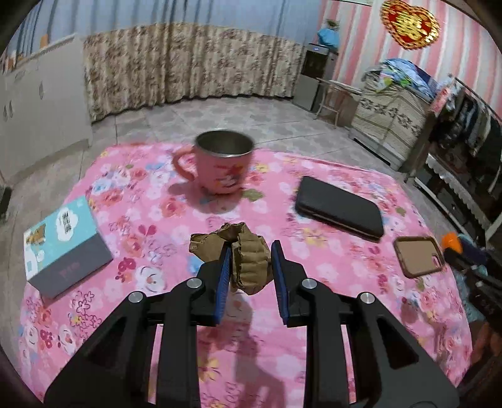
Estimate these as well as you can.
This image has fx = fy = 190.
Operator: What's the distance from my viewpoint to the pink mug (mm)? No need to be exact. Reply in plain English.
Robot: Measured from the camera, the pink mug is 215 mm away.
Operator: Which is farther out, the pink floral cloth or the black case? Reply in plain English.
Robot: Between the black case and the pink floral cloth, the one that lies farther from the camera is the black case.
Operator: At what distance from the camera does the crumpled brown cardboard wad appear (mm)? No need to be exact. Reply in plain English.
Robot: Measured from the camera, the crumpled brown cardboard wad is 105 mm away.
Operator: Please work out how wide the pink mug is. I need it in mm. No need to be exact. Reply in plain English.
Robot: The true width of the pink mug is 75 mm.
